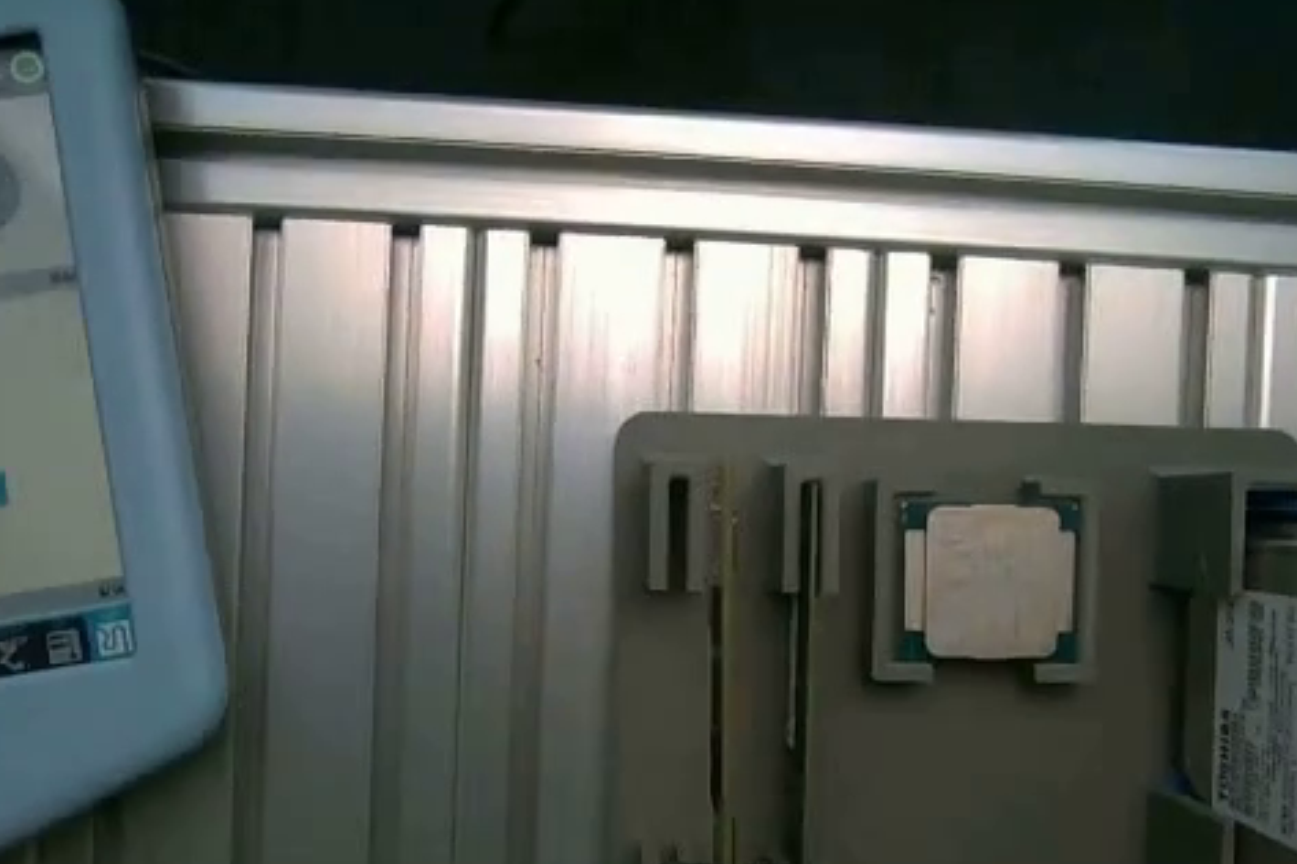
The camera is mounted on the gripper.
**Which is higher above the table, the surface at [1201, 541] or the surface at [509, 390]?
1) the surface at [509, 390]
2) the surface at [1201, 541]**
2)

